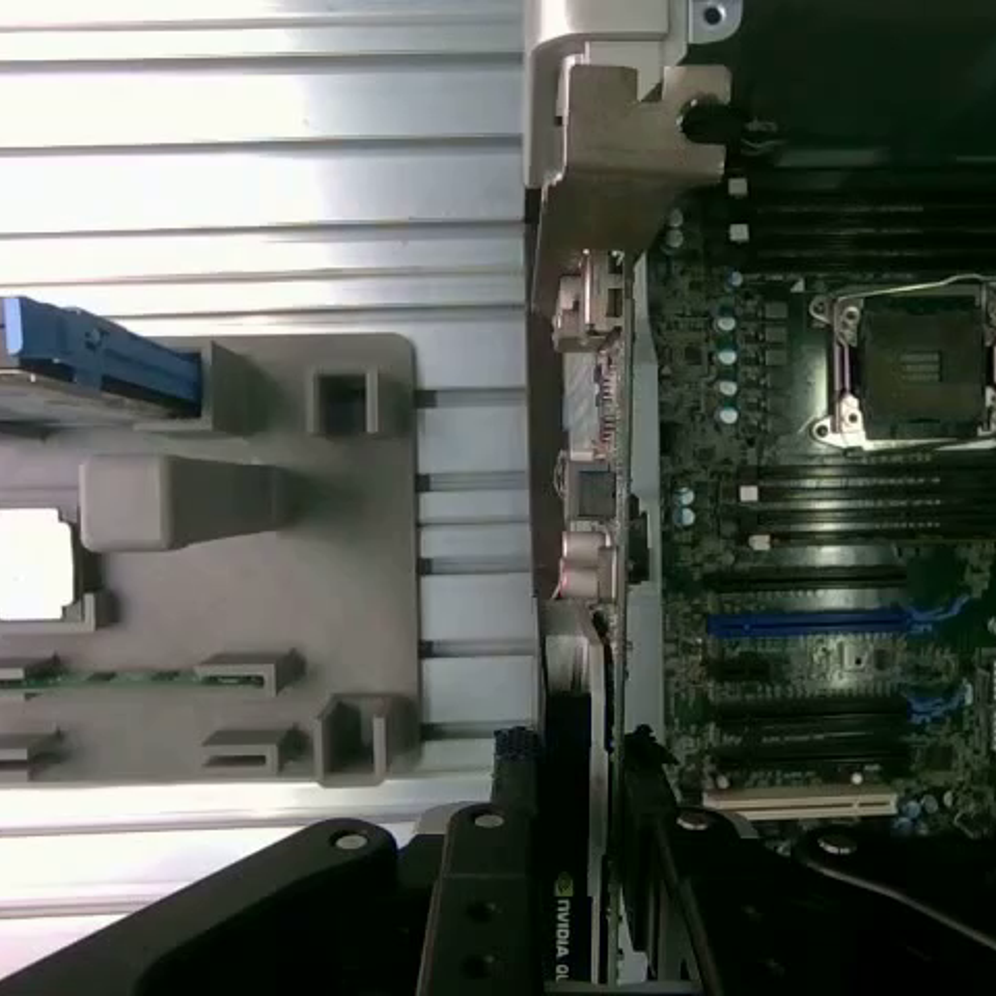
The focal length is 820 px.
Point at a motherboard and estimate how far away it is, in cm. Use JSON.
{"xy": [930, 384], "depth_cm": 37.1}
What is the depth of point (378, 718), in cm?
34.8
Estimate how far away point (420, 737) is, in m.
0.390
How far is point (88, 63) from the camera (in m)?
0.381
